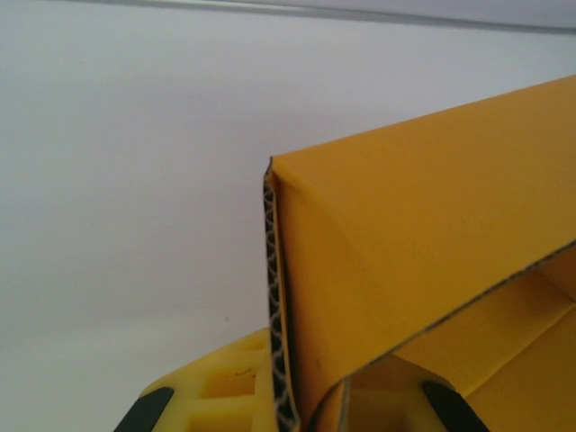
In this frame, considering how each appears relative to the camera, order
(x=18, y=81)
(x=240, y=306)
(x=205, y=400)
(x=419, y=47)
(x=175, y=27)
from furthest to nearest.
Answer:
(x=419, y=47) > (x=175, y=27) > (x=18, y=81) > (x=240, y=306) > (x=205, y=400)

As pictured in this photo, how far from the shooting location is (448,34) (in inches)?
19.31

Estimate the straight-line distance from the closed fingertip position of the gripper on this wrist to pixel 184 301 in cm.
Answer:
17.3

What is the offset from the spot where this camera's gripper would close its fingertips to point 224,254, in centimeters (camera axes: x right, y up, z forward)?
(-4.8, 0.5, 17.7)

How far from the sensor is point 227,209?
0.29m

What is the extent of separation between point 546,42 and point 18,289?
29.14 inches

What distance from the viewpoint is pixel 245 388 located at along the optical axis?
7.2cm

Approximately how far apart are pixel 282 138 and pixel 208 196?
0.10m

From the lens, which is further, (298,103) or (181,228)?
(298,103)

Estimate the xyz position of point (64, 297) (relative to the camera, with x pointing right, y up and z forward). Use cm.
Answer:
(-14.6, -5.4, 23.1)

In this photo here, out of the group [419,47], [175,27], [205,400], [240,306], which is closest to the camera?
[205,400]

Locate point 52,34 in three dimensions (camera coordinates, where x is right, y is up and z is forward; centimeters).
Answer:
(-21.7, 16.9, 32.6)

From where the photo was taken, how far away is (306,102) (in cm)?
36.4

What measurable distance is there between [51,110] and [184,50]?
138 millimetres

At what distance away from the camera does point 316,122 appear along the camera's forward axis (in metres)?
0.35

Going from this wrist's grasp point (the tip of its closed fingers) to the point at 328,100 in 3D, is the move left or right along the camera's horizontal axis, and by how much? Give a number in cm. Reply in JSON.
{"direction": "right", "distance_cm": 4.4}

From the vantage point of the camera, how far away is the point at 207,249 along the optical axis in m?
0.27

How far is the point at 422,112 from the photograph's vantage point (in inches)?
15.72

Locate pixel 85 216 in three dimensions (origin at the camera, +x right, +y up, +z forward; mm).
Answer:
(-147, 0, 258)

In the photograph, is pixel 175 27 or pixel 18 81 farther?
pixel 175 27

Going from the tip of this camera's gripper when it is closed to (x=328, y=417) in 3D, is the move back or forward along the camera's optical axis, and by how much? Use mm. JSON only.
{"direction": "back", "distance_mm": 39}

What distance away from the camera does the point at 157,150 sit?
0.30m

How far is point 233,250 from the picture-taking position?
0.896ft

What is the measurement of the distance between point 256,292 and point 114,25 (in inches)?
11.91

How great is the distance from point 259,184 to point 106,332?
0.16 metres

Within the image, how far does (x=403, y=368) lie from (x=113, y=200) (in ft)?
0.84

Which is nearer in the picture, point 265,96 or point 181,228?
point 181,228
